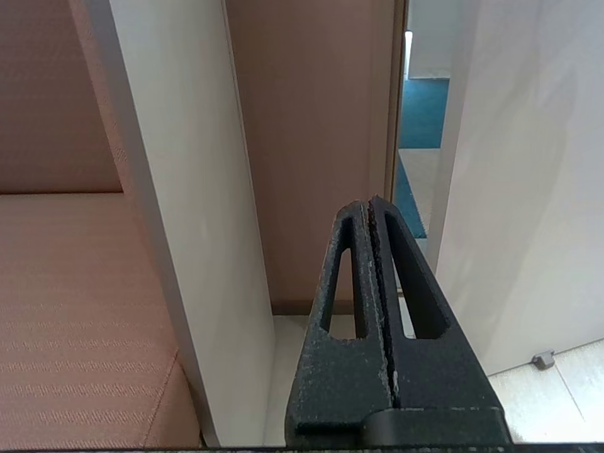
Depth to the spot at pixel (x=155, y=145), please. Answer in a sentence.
The depth at the spot at pixel (x=155, y=145) is 39.3 centimetres.
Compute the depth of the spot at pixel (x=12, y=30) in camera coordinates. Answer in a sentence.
The depth of the spot at pixel (x=12, y=30) is 66.4 centimetres.
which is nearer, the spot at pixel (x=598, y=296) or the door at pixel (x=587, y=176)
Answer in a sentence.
Of the spot at pixel (x=598, y=296) and the door at pixel (x=587, y=176), the one in front from the camera's view is the door at pixel (x=587, y=176).
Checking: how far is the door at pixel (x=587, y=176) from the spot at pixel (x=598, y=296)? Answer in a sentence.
The distance of the door at pixel (x=587, y=176) from the spot at pixel (x=598, y=296) is about 34.2 centimetres.
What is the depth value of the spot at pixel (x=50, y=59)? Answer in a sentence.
Looking through the camera, the spot at pixel (x=50, y=59) is about 69.1 centimetres away.
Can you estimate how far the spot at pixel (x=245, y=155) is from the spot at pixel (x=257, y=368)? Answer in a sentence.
The distance from the spot at pixel (x=257, y=368) to the spot at pixel (x=245, y=155) is 41.4 centimetres.
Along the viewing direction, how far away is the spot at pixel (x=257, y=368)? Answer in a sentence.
The spot at pixel (x=257, y=368) is at a depth of 80.6 centimetres.
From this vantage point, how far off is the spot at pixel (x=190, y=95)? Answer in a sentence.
The camera sees the spot at pixel (x=190, y=95) at a depth of 49.2 centimetres.
